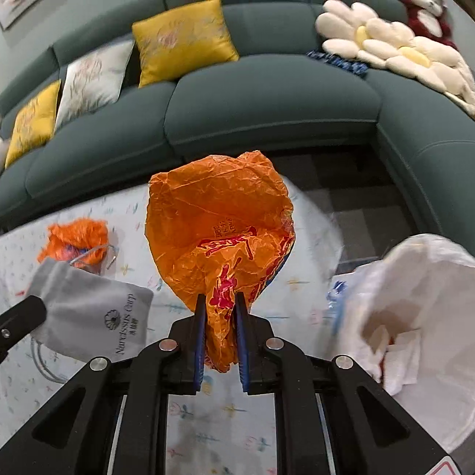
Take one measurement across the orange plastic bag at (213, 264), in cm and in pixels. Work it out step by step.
Real size ≈ 8.1 cm
Opposite edges: (165, 281), (294, 236)
Apparent size = √((294 − 165)² + (281 − 236)²) = 137 px
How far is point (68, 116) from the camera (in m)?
0.743
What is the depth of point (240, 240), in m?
0.117
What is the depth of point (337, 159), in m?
0.864
